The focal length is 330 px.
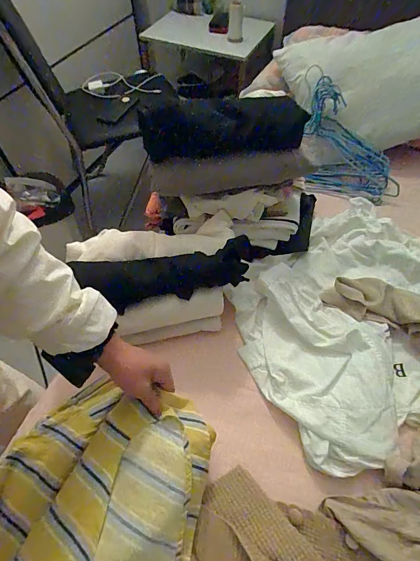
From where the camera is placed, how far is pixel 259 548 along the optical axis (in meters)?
0.423

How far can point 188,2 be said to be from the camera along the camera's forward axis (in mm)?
1295

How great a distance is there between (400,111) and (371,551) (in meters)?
0.855

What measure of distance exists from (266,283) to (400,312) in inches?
9.58

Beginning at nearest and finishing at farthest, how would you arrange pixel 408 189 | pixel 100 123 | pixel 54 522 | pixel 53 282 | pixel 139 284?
1. pixel 53 282
2. pixel 54 522
3. pixel 139 284
4. pixel 408 189
5. pixel 100 123

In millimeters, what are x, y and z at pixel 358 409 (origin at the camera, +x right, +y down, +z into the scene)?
(233, 202, 511)

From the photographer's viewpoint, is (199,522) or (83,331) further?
(199,522)

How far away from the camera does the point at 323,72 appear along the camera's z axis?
0.784 metres

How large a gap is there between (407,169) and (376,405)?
575mm

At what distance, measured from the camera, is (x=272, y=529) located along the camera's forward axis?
44.3 cm

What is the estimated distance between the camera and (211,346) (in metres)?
0.599

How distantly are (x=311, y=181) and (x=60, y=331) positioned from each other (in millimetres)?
675

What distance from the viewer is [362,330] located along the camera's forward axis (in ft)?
1.905

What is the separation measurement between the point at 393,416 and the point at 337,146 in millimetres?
612

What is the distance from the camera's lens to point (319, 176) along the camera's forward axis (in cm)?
81.1

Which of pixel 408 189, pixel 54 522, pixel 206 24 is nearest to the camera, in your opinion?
pixel 54 522

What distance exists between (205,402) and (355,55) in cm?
83.6

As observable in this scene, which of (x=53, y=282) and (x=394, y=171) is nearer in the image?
(x=53, y=282)

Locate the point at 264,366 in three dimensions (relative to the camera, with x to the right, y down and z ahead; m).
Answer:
(0.097, 0.151, 0.577)

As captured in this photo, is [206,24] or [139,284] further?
[206,24]

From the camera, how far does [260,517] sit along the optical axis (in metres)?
0.453

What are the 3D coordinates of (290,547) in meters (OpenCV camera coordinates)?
(0.105, 0.348, 0.427)

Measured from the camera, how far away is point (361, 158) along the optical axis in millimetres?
795
